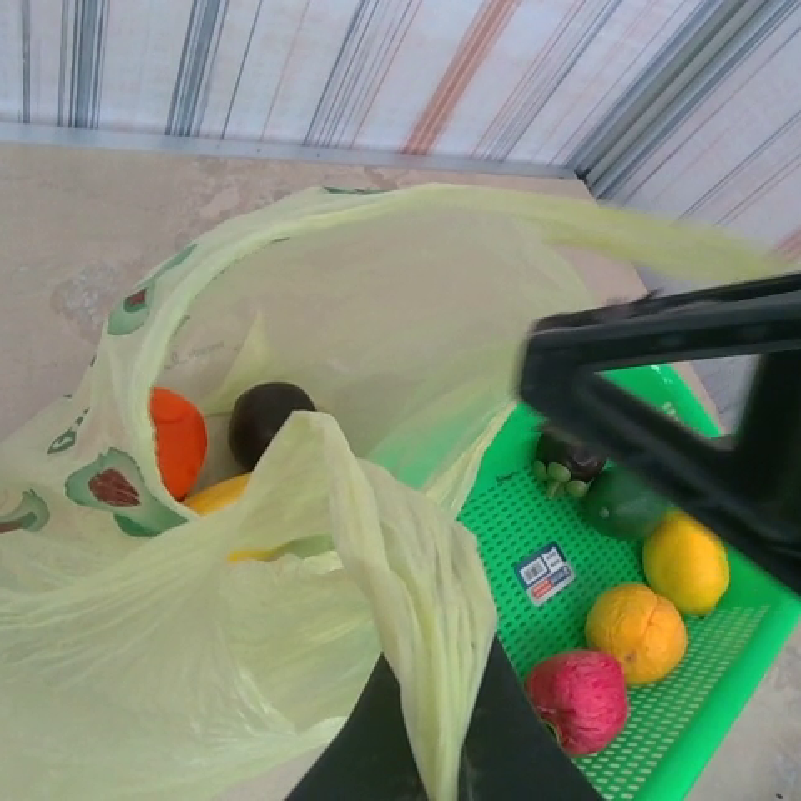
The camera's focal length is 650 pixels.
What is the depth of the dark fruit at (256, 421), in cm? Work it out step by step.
True size ~ 5.9 cm
Edges: (230, 447), (295, 385)
Apparent size = sqrt((295 - 230)**2 + (447 - 385)**2) = 90 px
Distance from the camera = focal length * true size / apparent size = 650 * 5.9 / 90 = 42.6 cm
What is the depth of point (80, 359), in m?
0.432
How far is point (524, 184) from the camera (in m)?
0.810
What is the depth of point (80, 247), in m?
0.470
